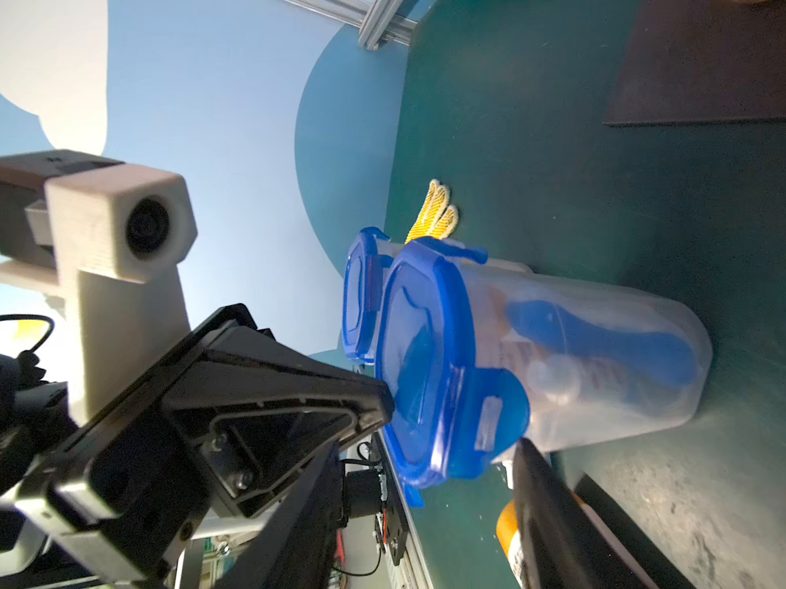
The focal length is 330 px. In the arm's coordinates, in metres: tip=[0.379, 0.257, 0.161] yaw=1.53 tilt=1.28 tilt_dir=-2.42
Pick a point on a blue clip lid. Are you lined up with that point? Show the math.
Blue clip lid: pixel (364, 260)
Spot straight below the gripper: (722, 437)
Gap right in the image ≈ -0.105 m
Gap up in the image ≈ 0.094 m
Image right, in the arm's axes = (cos(yaw), sin(yaw)) = (cos(1.53), sin(1.53)) = (0.041, 0.999)
Image up, in the arm's axes = (-sin(yaw), cos(yaw)) = (-0.999, 0.041)
Move = gap right · image right + gap up · image up = -0.105 · (0.041, 0.999) + 0.094 · (-0.999, 0.041) = (-0.098, -0.101) m
New position = tip + move = (0.379, 0.257) + (-0.098, -0.101) = (0.281, 0.156) m
Distance to move = √((-0.098)² + (-0.101)²) = 0.141 m
Lined up (within 0.02 m)? 0.141 ≥ 0.02, so no
